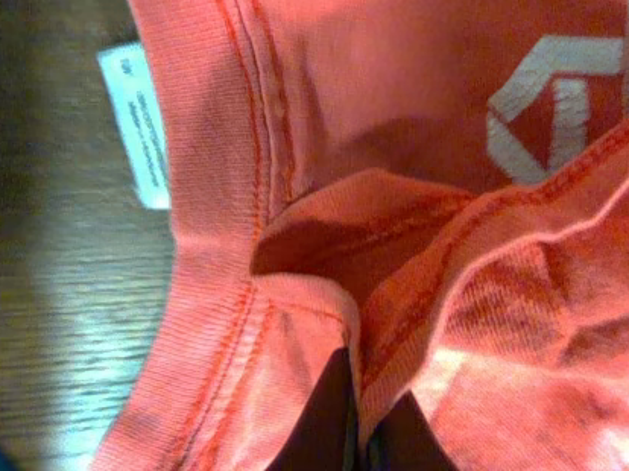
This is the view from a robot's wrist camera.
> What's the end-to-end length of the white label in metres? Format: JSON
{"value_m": 0.035}
